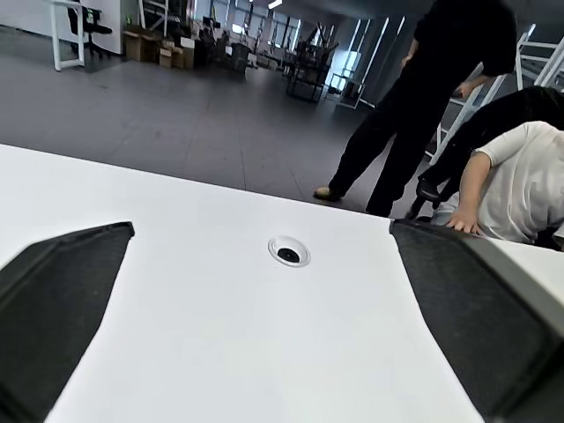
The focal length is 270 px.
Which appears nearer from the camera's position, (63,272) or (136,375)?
(63,272)

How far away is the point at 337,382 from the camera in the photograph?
0.783 feet

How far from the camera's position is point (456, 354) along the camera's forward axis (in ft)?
0.210

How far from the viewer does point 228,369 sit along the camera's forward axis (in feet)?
0.730

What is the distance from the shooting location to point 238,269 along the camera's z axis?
32.6cm

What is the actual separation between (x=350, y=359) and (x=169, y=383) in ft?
0.538

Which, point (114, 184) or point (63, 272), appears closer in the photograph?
point (63, 272)

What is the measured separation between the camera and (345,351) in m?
0.268

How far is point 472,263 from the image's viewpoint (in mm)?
62

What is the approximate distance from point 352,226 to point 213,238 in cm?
26.9

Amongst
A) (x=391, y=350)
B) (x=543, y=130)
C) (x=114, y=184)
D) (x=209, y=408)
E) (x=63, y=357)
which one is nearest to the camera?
(x=63, y=357)

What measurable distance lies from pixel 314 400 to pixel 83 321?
20.5cm

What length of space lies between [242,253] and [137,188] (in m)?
0.204

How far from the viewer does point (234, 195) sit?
1.579 feet

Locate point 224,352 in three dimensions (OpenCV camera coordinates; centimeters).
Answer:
(-5.1, 11.2, 23.3)

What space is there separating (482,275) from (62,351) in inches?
3.96

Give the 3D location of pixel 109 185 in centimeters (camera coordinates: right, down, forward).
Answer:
(-25.7, -5.8, 39.7)

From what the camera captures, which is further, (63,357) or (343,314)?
(343,314)

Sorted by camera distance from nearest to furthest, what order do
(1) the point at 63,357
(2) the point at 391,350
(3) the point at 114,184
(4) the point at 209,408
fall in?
(1) the point at 63,357 → (4) the point at 209,408 → (2) the point at 391,350 → (3) the point at 114,184

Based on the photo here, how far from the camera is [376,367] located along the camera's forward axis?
26.2 cm

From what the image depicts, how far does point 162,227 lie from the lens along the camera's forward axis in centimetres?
35.1

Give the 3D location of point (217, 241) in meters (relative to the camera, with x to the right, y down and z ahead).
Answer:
(-0.088, 0.023, 0.359)

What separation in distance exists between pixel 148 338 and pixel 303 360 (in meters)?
0.137
